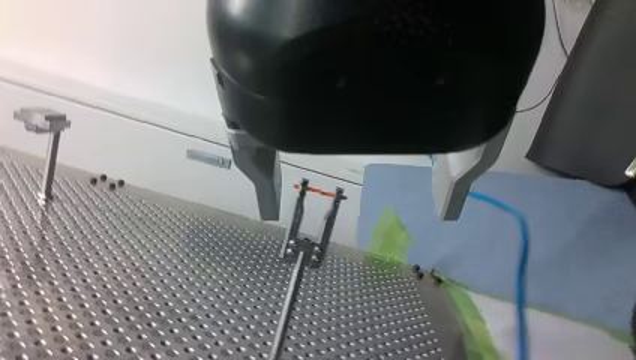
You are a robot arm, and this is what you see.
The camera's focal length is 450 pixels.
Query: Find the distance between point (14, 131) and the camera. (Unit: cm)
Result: 119.5 centimetres
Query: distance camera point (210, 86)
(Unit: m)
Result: 1.380 metres
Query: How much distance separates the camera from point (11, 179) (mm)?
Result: 621 millimetres
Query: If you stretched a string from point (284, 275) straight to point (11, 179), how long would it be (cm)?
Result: 39.7 centimetres
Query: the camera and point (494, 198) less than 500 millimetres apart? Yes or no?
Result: no
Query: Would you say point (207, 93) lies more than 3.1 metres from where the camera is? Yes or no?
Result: no
